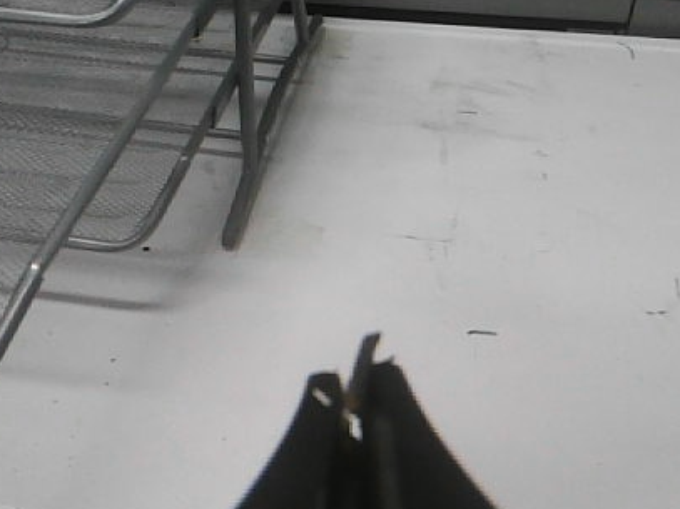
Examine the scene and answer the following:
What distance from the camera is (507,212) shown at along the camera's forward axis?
514 mm

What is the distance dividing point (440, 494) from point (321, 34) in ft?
2.074

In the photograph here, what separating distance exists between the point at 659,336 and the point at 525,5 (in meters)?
0.339

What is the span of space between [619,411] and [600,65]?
33.3 centimetres

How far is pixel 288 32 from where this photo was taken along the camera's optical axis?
2.177 ft

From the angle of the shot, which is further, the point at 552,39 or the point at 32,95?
the point at 552,39

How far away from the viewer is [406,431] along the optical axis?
9.4 centimetres

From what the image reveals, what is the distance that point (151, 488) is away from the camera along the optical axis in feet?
1.229

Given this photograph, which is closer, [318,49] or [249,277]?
[249,277]

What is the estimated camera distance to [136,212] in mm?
463

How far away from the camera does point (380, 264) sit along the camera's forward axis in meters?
0.480

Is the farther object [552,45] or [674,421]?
[552,45]

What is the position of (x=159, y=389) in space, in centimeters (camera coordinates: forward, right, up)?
(41.4, -8.9, -6.7)

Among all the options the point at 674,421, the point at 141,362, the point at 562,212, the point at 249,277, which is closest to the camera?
the point at 674,421

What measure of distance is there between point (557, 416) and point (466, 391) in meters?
0.044

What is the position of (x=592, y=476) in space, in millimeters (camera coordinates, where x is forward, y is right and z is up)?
(379, 114, -100)

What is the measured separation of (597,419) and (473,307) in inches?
3.48

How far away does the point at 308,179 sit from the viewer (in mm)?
538

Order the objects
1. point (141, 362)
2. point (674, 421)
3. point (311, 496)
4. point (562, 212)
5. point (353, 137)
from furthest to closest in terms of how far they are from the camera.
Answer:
1. point (353, 137)
2. point (562, 212)
3. point (141, 362)
4. point (674, 421)
5. point (311, 496)

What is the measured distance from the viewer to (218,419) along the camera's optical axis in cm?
40.2

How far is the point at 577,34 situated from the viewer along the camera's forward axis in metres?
0.672

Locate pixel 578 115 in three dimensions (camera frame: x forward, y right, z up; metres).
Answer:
(0.591, 0.173, 0.100)

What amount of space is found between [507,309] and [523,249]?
0.171 feet
